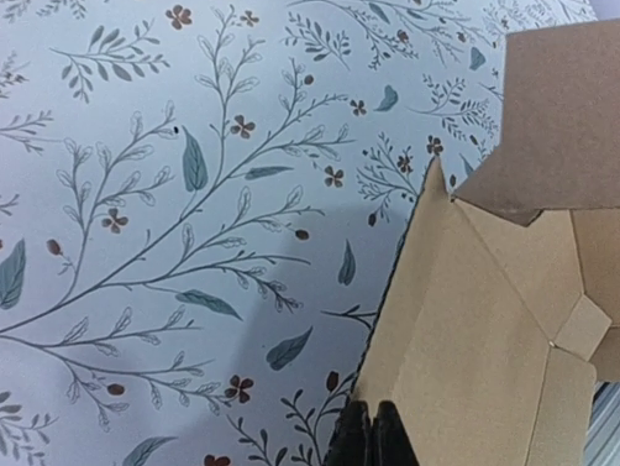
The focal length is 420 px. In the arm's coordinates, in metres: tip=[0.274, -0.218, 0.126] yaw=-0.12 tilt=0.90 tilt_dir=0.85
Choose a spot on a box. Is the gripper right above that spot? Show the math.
Box: at (604, 245)
Spot straight below the gripper: (227, 363)
Offset right in the image ≈ 0.245 m
Offset up in the image ≈ 0.070 m
Image right, in the arm's axes = (cos(yaw), sin(yaw)) = (cos(-0.12), sin(-0.12)) = (0.993, -0.120)
Image up, in the arm's axes = (-sin(yaw), cos(yaw)) = (0.120, 0.993)
Move = offset right * image right + offset up * image up = 0.245 * (0.993, -0.120) + 0.070 * (0.120, 0.993) = (0.252, 0.040) m
New position = tip + move = (0.274, -0.218) + (0.252, 0.040) = (0.526, -0.178) m
Length of the move = sqrt(0.252^2 + 0.040^2) = 0.255 m
Lined up (within 0.02 m)? 0.255 >= 0.02, so no
